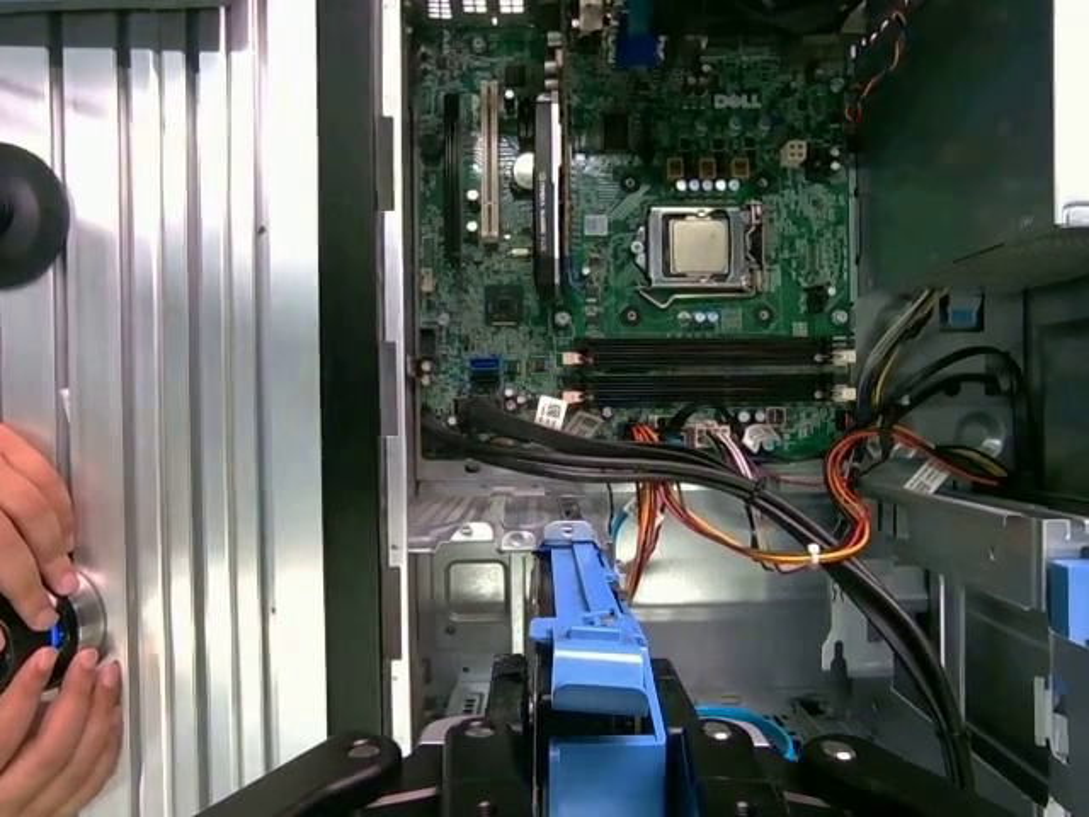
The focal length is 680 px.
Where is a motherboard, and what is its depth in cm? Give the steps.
Pixel: (633, 242)
Edge pixels: (416, 239), (848, 239)
Size in pixels = 848 - 416 = 432 px
Real size ≈ 24.6 cm
Depth = focal length · real size / size in pixels = 680 · 24.6 / 432 = 38.7 cm
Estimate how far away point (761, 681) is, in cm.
40.1
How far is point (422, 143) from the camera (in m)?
0.377
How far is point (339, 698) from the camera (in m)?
0.223
